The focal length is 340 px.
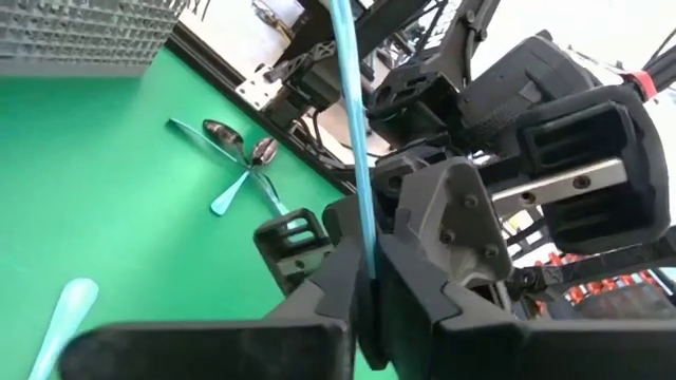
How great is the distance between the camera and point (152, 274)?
0.29m

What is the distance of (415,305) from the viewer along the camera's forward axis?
6.9cm

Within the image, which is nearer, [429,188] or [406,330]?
[406,330]

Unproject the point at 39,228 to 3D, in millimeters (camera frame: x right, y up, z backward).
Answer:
(-221, -26, -249)

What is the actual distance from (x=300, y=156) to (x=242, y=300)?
287 mm

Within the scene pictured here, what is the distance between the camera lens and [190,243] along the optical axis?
13.01 inches

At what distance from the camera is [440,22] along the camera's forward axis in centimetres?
31.1

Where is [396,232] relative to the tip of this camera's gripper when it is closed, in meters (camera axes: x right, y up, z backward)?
(0.010, 0.004, -0.017)

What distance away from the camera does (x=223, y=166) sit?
426 millimetres

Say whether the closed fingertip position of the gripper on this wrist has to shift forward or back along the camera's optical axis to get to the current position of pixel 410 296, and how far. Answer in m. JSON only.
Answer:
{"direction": "back", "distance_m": 0.038}

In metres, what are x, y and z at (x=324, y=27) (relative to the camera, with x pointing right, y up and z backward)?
(-0.025, 0.260, -0.535)

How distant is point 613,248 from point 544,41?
0.419 feet

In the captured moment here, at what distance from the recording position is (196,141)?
1.373ft

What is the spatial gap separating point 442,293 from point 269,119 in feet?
1.71

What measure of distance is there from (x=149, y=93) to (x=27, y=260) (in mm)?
245

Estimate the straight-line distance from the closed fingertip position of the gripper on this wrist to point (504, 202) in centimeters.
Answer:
7.8

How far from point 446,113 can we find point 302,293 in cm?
21.2

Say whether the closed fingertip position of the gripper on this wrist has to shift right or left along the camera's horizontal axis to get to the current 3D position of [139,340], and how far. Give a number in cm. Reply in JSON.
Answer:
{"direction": "left", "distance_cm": 3.1}

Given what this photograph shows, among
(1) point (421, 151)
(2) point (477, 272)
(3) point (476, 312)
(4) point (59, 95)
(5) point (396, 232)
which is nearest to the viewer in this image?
(3) point (476, 312)

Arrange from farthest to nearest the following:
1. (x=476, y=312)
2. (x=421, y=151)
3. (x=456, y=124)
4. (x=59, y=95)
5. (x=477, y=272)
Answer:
1. (x=59, y=95)
2. (x=456, y=124)
3. (x=421, y=151)
4. (x=477, y=272)
5. (x=476, y=312)

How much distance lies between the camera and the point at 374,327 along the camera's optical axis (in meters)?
0.09

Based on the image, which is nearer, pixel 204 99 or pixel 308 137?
pixel 204 99

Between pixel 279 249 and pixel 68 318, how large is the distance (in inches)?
6.14

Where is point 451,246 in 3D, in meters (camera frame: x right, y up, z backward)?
(0.049, -0.023, -0.150)

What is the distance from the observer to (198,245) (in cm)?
33.4

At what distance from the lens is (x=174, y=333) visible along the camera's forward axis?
35 millimetres

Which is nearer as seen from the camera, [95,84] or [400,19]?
[95,84]
